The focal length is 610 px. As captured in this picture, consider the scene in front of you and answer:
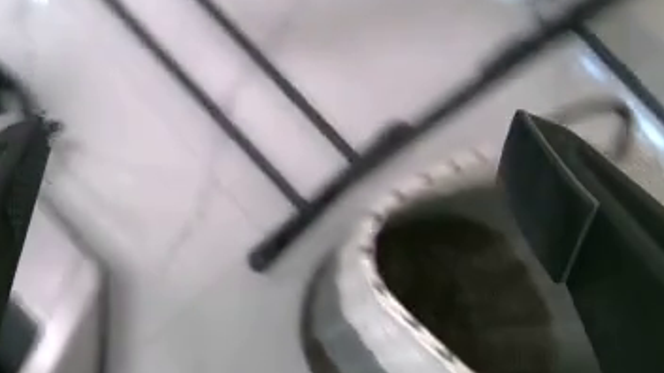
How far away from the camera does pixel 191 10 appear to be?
3.639ft

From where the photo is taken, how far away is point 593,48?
1.477 meters

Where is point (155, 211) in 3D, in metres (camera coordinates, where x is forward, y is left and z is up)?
(0.974, 0.289, -0.042)

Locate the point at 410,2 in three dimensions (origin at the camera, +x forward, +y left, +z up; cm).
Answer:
(132.9, -16.2, 39.4)

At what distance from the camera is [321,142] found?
1.140 metres

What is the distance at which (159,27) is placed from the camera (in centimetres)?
107.0

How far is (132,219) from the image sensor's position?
95.5 centimetres

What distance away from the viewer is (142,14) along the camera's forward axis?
41.83 inches

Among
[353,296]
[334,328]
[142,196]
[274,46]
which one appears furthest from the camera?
[274,46]

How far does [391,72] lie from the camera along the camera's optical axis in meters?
1.254

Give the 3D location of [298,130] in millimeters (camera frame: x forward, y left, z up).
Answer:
(1128, 64, 103)

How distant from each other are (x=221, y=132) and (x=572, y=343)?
2.109 ft

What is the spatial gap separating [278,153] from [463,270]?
378 millimetres

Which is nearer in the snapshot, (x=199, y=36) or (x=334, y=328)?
(x=334, y=328)

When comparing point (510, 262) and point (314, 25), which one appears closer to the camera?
point (510, 262)

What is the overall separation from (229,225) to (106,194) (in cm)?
20.8

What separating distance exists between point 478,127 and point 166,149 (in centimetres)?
64.4

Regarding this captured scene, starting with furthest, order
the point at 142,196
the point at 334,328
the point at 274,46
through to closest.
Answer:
the point at 274,46 > the point at 142,196 > the point at 334,328

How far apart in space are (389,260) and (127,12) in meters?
0.637

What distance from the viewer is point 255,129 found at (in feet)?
3.586

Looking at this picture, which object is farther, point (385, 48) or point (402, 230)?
point (385, 48)

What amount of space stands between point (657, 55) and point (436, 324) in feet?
2.649

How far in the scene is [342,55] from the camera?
1217mm
